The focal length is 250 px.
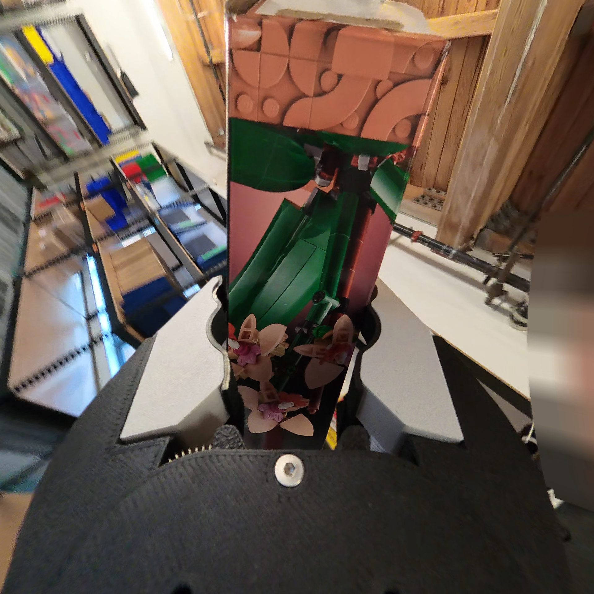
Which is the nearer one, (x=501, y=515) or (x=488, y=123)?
(x=501, y=515)

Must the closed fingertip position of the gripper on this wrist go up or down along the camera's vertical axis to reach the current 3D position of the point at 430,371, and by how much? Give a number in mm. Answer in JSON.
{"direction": "down", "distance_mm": 37}

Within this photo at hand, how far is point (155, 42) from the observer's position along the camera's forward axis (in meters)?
3.72

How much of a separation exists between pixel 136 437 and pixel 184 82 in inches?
227.81

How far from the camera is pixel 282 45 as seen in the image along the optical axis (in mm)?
68

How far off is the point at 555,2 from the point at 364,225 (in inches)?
72.65

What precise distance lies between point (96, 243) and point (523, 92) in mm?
2978

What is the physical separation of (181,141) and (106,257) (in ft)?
11.90

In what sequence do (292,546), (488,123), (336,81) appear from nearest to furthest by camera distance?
(292,546) < (336,81) < (488,123)

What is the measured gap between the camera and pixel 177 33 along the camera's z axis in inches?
146.90

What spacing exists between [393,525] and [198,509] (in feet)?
0.11

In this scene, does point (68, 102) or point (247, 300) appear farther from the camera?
point (68, 102)

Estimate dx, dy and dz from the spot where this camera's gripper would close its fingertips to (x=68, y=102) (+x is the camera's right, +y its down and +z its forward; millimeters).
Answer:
(-2900, -2450, 3011)

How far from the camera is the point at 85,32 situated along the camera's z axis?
10.290ft

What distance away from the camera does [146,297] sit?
5.189 ft

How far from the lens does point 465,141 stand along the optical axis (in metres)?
1.50

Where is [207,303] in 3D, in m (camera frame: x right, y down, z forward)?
(-0.038, 0.003, 0.106)

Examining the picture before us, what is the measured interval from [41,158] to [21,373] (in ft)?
11.56

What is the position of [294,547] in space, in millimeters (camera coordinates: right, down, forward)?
(0, 41, 41)

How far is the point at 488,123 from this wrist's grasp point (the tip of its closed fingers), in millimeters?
1872

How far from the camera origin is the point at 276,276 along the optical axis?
10.2 centimetres

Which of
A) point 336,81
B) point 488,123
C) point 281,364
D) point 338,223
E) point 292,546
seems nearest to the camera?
point 292,546

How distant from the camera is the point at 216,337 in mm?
99

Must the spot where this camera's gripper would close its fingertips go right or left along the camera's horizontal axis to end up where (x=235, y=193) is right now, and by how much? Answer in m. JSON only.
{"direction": "left", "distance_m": 0.021}

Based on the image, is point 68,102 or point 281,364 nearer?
point 281,364

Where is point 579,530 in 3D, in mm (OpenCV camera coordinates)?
(324, 267, 285)

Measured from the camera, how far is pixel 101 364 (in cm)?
208.7
